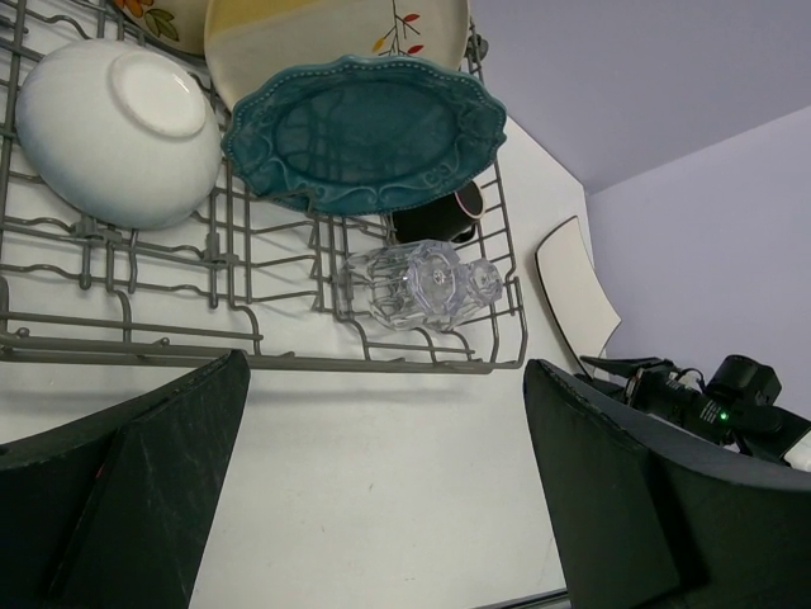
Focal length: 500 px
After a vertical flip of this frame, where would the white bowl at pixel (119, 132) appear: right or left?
left
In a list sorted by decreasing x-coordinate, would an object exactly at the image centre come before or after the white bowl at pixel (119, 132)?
before
